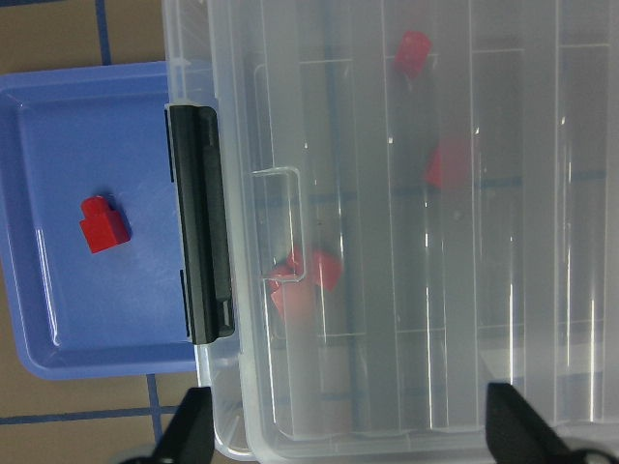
The tray near (58, 320) is at a depth of 51.6 cm.
The distance separating point (144, 140) and the tray near (58, 320) is roughly 23.1 cm.
Of the latch near (198, 222) and point (24, 441), the shallower in depth is the latch near (198, 222).
